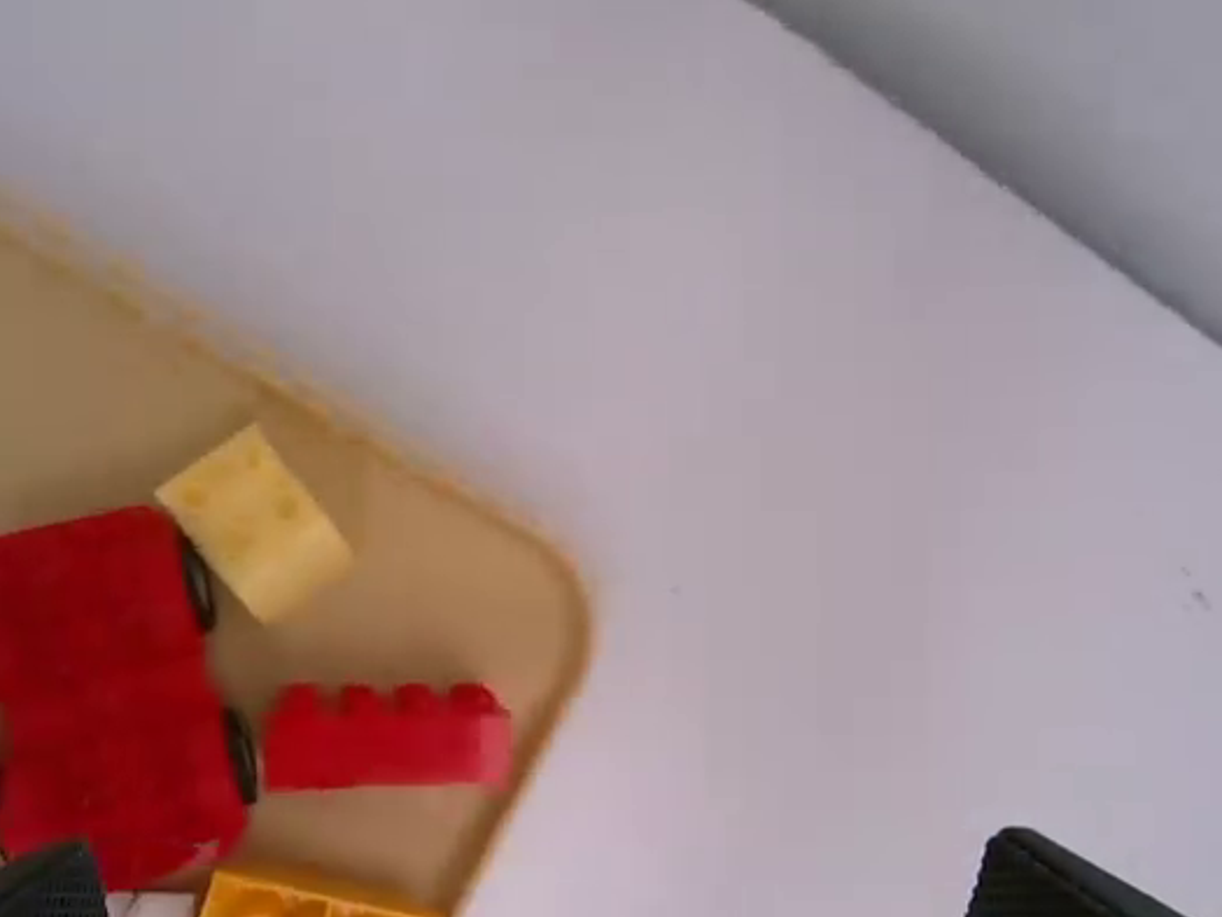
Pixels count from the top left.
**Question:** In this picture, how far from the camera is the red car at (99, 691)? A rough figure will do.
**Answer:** 0.23 m

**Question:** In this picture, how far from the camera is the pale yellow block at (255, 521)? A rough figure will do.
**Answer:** 0.25 m

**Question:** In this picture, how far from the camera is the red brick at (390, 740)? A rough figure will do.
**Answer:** 0.24 m

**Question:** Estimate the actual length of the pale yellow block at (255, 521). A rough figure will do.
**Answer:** 0.05 m

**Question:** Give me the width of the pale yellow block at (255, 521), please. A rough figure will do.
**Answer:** 0.03 m

